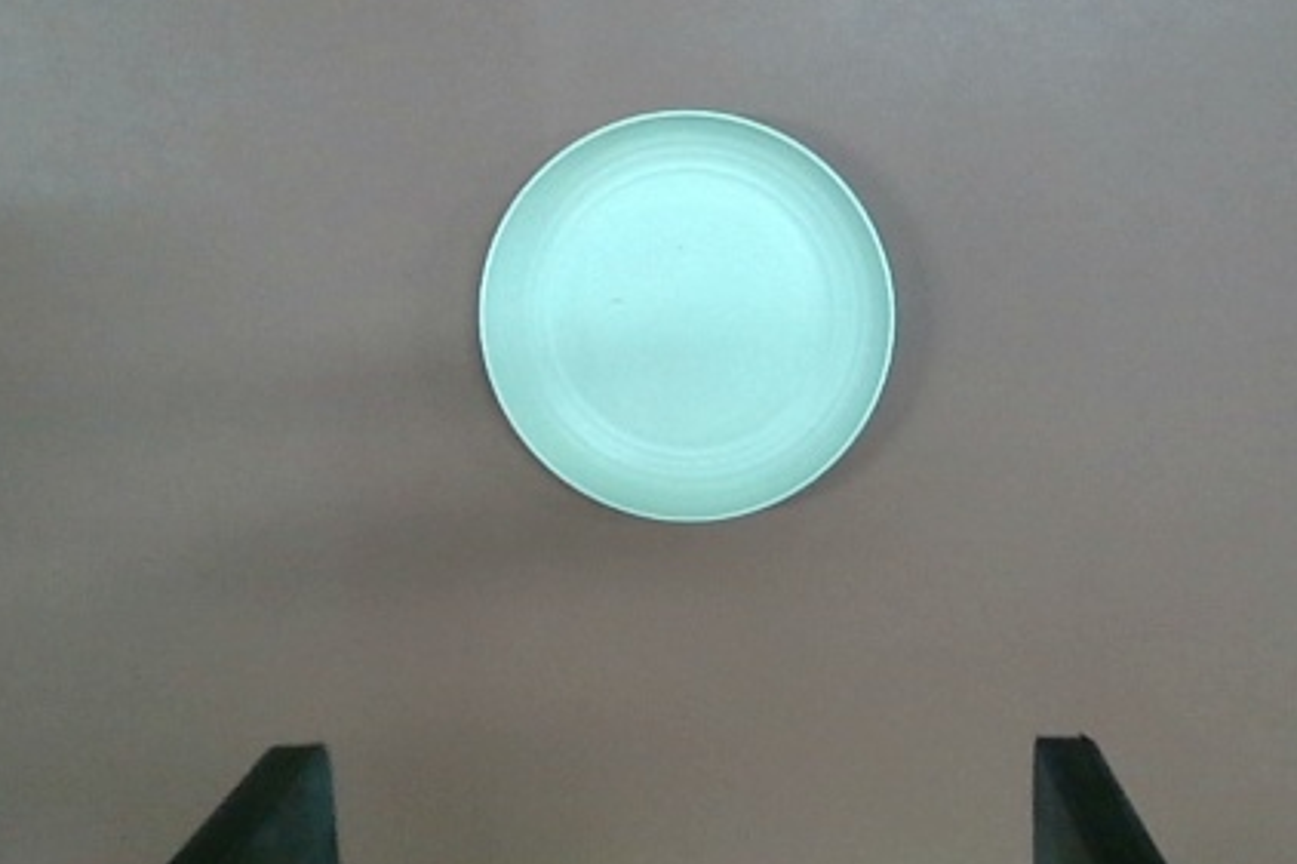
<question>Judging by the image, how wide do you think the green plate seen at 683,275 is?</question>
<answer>22.3 centimeters.</answer>
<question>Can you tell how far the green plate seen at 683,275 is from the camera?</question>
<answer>65.2 centimeters.</answer>
